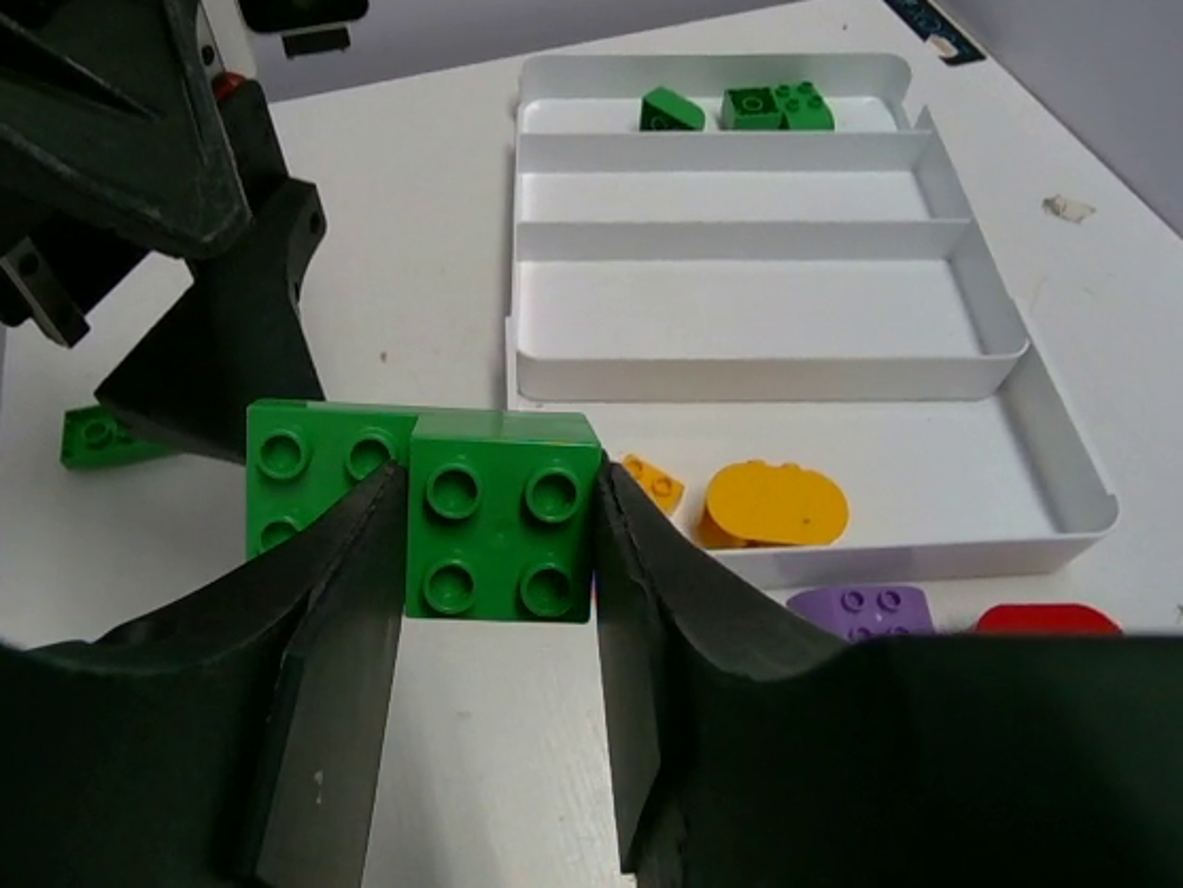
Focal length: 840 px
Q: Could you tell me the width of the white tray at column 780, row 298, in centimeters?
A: 27.0
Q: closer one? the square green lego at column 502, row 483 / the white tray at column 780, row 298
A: square green lego
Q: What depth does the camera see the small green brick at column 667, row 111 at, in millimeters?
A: 535
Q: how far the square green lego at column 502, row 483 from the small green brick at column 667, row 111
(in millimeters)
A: 452
